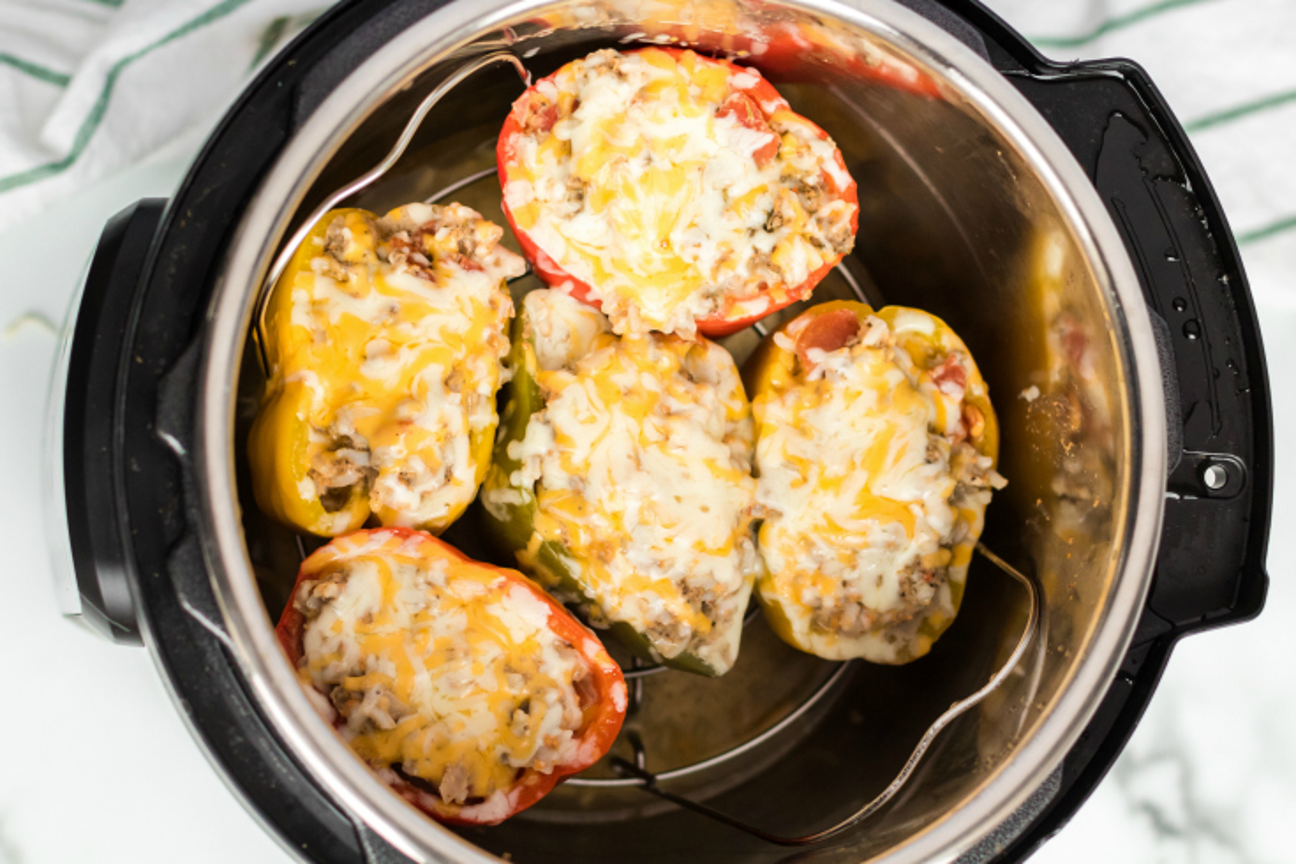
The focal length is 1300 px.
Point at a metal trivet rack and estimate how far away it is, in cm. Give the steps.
Location: (635, 665)
Endpoints: (367, 171), (875, 806)
Apparent size = sqrt((875 - 367)^2 + (806 - 171)^2) = 813 px
Real size ≈ 24.3 cm
Distance = focal length * real size / apparent size = 1300 * 24.3 / 813 = 38.9 cm
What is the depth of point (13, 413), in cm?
37.9
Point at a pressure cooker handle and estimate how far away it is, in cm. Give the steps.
Location: (1198, 341)
Endpoints: (1118, 60), (1245, 616)
Apparent size = sqrt((1245 - 1118)^2 + (616 - 60)^2) = 570 px
Real size ≈ 14.3 cm
Distance = focal length * real size / apparent size = 1300 * 14.3 / 570 = 32.6 cm
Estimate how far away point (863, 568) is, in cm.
35.0
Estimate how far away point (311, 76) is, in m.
0.289
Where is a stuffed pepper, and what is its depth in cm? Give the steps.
Location: (630, 482)
Endpoints: (549, 291), (707, 672)
Apparent size = sqrt((707 - 549)^2 + (672 - 291)^2) = 412 px
Real size ≈ 10.8 cm
Distance = focal length * real size / apparent size = 1300 * 10.8 / 412 = 34.1 cm
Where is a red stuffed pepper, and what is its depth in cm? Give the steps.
Location: (674, 189)
Endpoints: (501, 143), (854, 238)
Apparent size = sqrt((854 - 501)^2 + (238 - 143)^2) = 366 px
Real size ≈ 9.5 cm
Distance = focal length * real size / apparent size = 1300 * 9.5 / 366 = 33.7 cm
